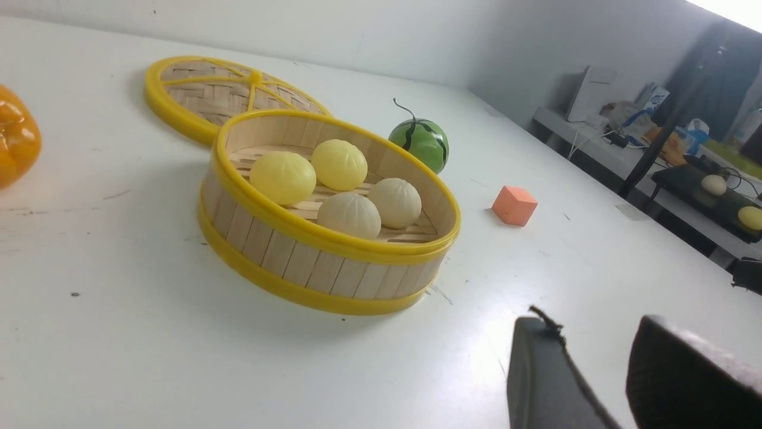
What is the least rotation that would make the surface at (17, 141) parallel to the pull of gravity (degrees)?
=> 36
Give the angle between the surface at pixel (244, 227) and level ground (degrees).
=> 89
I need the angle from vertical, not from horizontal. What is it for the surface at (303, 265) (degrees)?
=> 0
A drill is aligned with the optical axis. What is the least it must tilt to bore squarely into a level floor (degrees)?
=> 62
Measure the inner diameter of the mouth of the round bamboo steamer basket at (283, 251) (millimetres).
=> 213
